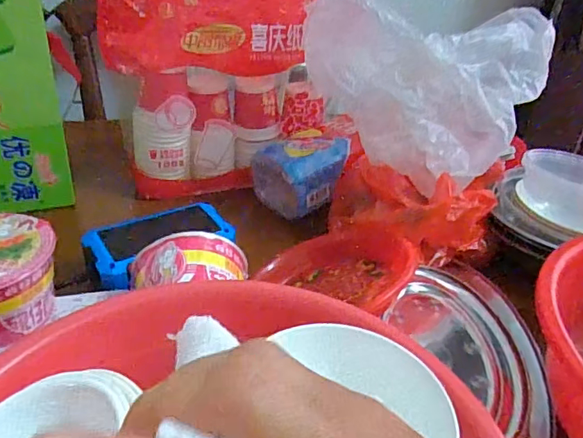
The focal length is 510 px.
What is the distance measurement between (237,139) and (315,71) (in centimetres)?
17.6

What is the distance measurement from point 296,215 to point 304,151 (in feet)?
0.253

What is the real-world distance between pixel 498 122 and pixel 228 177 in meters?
0.320

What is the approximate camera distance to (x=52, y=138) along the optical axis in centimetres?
57.9

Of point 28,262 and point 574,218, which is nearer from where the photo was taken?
point 28,262

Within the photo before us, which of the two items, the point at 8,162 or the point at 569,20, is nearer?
the point at 8,162

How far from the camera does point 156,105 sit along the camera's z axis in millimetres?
590

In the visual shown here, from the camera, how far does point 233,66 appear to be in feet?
1.937

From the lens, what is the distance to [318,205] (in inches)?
23.75

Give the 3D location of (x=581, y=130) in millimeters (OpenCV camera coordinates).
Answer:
(628, -191, 1118)

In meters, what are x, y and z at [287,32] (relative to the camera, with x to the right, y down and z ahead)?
(-0.005, -0.214, 0.590)

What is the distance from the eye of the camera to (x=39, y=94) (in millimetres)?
549

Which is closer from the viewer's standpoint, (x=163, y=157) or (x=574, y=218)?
(x=574, y=218)

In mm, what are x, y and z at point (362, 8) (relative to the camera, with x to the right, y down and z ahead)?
(69, -205, 500)

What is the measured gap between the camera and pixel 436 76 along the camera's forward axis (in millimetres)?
490

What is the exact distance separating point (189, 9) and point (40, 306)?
0.347 meters

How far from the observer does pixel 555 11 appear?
100.6 cm

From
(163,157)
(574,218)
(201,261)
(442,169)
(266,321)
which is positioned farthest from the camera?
(163,157)

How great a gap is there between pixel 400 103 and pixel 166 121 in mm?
267

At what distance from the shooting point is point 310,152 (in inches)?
23.96

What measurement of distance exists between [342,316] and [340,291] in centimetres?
11.2

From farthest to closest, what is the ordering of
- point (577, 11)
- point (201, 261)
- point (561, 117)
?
1. point (561, 117)
2. point (577, 11)
3. point (201, 261)

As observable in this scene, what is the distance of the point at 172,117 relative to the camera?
23.41 inches
